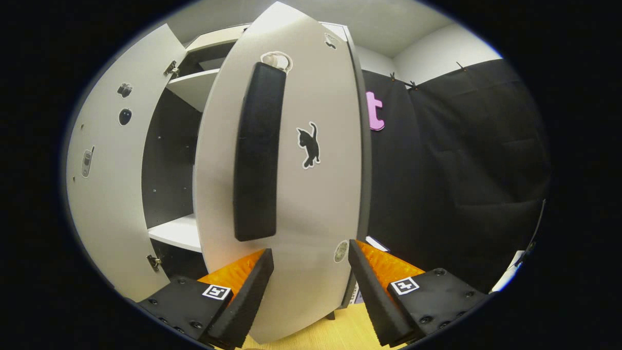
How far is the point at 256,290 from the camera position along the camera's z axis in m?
0.081

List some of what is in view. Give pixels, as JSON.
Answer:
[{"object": "black handle", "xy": [257, 152]}]

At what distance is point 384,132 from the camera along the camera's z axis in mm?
824

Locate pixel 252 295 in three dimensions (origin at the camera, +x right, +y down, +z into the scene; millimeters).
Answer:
(-36, 87, 72)

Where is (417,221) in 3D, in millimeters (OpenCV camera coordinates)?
(655, 319, 815)

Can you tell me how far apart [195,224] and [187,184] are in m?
0.168

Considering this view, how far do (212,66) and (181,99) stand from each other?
184 mm

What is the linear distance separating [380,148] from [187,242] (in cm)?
90.9

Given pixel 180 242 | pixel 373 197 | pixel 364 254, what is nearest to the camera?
pixel 364 254

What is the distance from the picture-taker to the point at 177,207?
1.214ft

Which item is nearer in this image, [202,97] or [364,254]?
[364,254]

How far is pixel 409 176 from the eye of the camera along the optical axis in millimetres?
827

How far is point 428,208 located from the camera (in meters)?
0.796

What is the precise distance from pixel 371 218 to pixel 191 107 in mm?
960

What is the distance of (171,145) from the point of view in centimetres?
33.4

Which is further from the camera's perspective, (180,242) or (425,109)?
(425,109)

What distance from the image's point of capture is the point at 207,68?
0.372m

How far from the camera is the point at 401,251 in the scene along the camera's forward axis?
792mm
